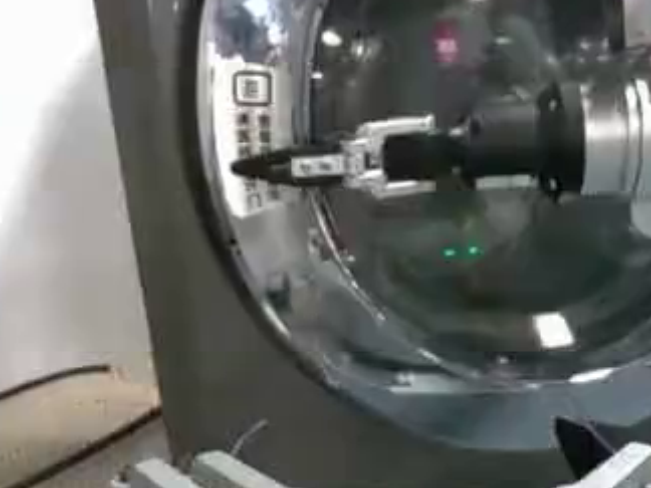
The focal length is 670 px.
I need to know: is point column 487, row 474 over 10 inches from the camera?
Yes
Camera-to-point column 19, row 366 range?
50.3 inches
Tell me how far into the scene point column 159, row 155 sits, measured from the camera.
20.6 inches
Which of the two, point column 19, row 378 or point column 272, row 412, is further from the camera?
Point column 19, row 378
Between point column 272, row 412 and point column 400, row 211, how far is it?
8.0 inches
